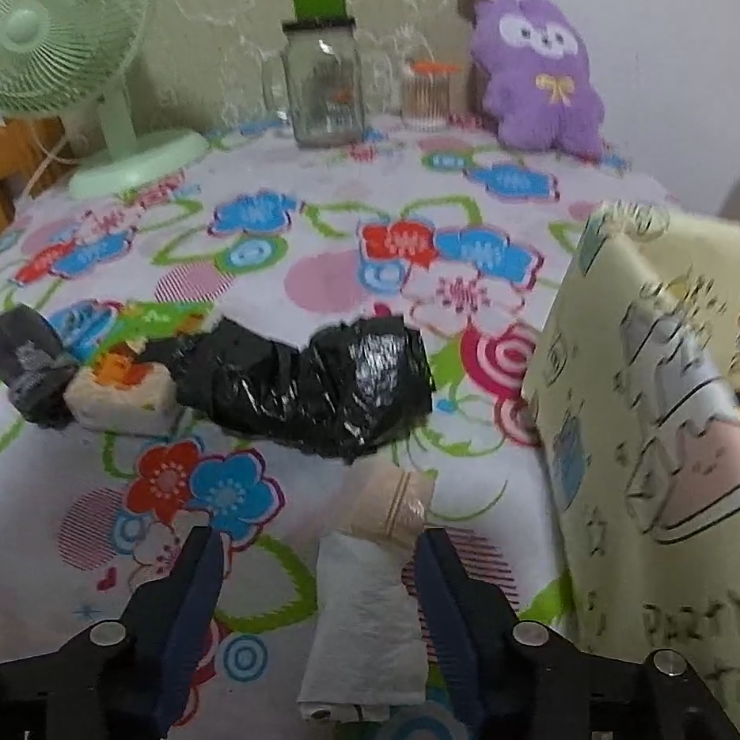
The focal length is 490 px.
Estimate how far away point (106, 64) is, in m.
0.325
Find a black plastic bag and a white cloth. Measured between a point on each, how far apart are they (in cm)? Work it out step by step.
Black plastic bag: pixel (350, 393), depth: about 17.5 cm
White cloth: pixel (367, 658), depth: about 12.4 cm
Offset across the image: about 7.6 cm
Depth offset = 17.5 - 12.4 = 5.1 cm
Distance = sqrt(offset across the image^2 + depth offset^2) = sqrt(7.6^2 + 5.1^2) = 9.2 cm
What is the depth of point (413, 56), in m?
0.467
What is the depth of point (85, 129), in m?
0.543
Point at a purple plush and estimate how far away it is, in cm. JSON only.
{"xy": [543, 100], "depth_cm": 37.2}
